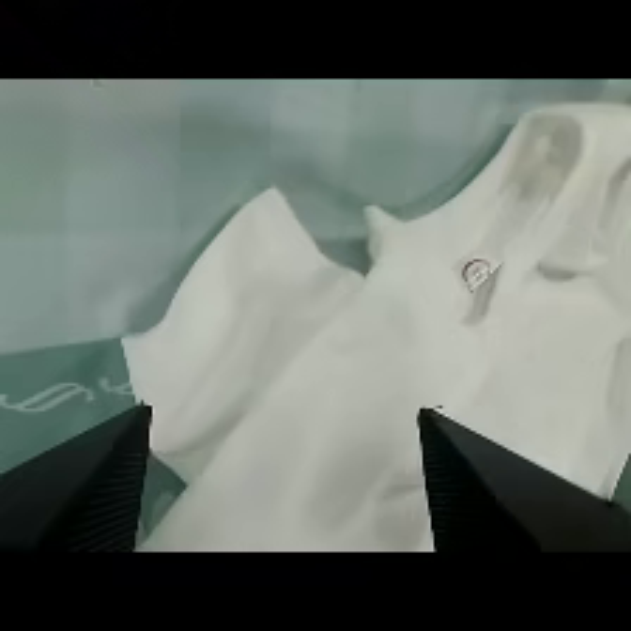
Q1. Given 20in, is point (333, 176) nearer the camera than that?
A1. yes

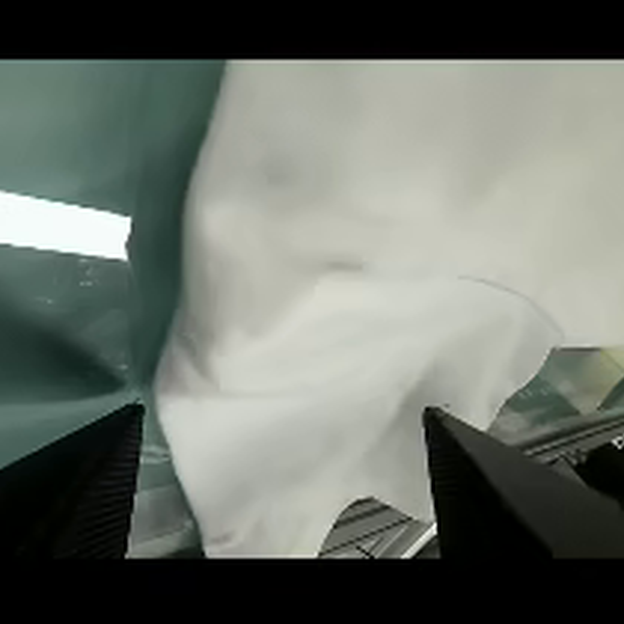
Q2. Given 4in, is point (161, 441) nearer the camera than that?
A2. no

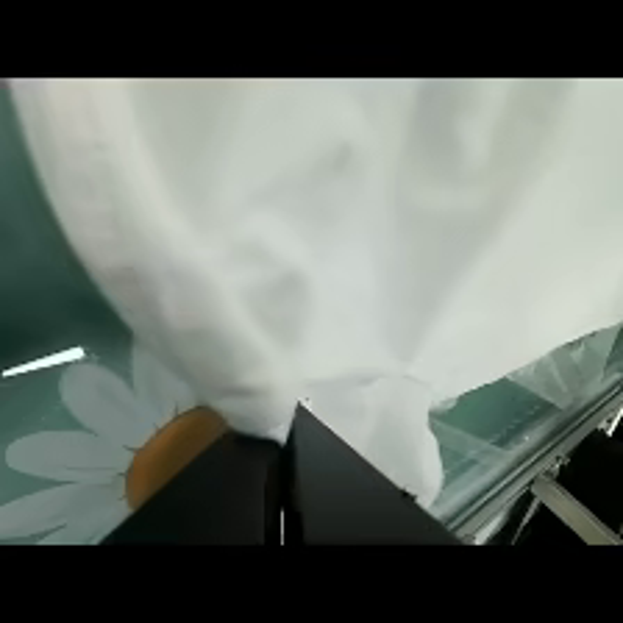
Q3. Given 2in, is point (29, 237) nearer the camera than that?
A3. no

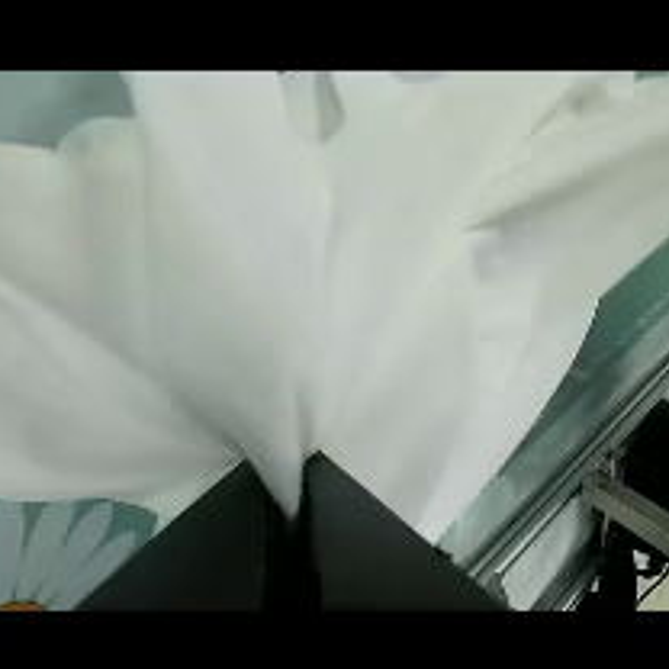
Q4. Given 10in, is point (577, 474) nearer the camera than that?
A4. no

